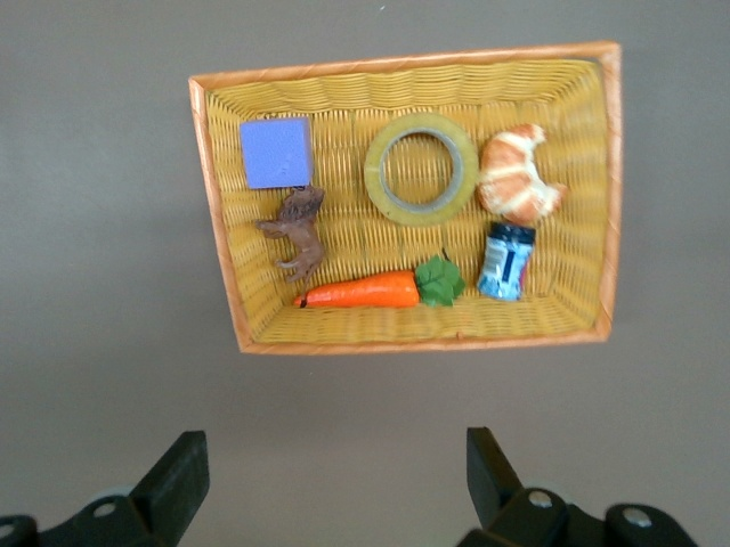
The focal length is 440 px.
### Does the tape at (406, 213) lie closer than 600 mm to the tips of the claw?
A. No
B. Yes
B. Yes

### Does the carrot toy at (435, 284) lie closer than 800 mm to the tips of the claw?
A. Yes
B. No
A. Yes

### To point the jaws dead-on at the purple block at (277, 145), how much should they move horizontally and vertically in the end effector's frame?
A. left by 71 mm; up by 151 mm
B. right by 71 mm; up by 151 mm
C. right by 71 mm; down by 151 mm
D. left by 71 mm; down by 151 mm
A. left by 71 mm; up by 151 mm

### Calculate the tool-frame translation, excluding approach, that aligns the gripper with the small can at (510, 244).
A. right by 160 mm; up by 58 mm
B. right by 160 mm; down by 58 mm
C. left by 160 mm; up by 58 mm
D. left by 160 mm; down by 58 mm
A. right by 160 mm; up by 58 mm

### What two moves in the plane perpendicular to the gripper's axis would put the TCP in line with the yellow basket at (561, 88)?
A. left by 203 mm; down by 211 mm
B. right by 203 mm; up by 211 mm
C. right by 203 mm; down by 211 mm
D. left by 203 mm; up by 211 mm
B. right by 203 mm; up by 211 mm

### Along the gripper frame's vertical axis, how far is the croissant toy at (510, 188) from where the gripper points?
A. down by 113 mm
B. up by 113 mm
B. up by 113 mm

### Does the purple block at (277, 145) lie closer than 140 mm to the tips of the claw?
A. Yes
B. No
B. No

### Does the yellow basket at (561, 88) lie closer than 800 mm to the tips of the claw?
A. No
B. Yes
B. Yes

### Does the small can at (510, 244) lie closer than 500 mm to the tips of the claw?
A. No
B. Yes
B. Yes

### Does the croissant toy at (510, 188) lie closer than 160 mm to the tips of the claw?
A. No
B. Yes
A. No

